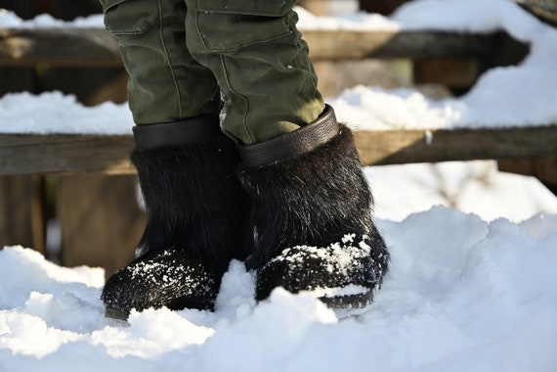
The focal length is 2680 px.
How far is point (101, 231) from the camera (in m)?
5.16
